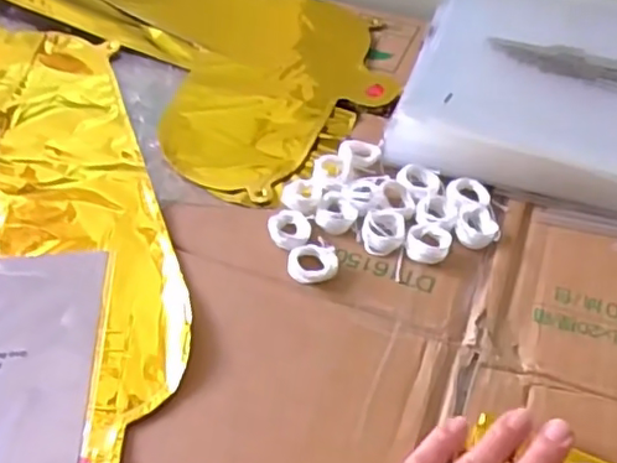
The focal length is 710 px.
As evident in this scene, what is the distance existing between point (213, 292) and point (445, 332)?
0.450ft

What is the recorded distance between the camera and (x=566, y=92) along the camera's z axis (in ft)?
1.699

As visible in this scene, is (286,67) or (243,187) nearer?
(243,187)

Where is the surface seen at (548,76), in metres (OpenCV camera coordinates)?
(0.178, -0.115, 0.534)

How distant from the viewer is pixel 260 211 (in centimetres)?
47.4

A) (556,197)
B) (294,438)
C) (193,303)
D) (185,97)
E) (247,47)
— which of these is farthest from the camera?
(247,47)

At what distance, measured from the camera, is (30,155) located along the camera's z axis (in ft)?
1.694

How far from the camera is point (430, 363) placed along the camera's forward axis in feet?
1.294

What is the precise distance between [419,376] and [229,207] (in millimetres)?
173

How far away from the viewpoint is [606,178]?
1.503 ft

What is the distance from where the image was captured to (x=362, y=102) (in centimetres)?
55.1

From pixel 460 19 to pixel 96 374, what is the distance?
40.5 centimetres

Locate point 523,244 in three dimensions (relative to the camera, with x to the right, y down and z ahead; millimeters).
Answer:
(137, 8, 457)

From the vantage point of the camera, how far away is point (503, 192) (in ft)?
1.595

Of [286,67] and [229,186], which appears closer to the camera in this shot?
[229,186]

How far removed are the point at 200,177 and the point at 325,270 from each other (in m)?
0.123

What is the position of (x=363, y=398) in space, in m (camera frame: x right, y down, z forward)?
(0.029, 0.089, 0.379)

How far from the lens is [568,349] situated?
0.400 metres

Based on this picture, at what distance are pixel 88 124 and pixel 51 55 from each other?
109 millimetres

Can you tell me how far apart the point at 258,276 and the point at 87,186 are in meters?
0.148

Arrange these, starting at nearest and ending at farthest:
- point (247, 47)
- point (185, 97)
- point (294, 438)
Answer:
1. point (294, 438)
2. point (185, 97)
3. point (247, 47)

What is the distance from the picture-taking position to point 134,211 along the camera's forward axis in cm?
46.6

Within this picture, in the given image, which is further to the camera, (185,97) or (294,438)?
(185,97)
